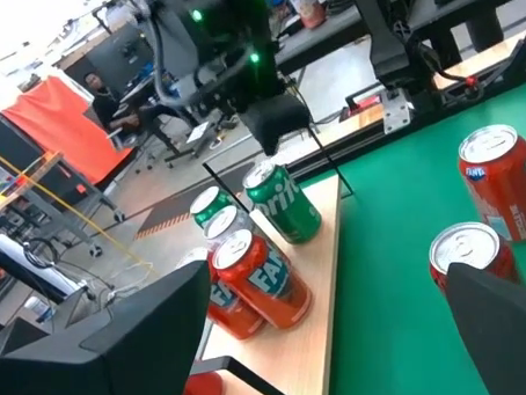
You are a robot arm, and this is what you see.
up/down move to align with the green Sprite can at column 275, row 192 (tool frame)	9.4 cm down
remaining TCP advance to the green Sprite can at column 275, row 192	39.0 cm
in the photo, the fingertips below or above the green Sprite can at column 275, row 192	below
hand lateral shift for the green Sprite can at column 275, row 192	3.9 cm left
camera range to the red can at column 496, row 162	34.8 cm
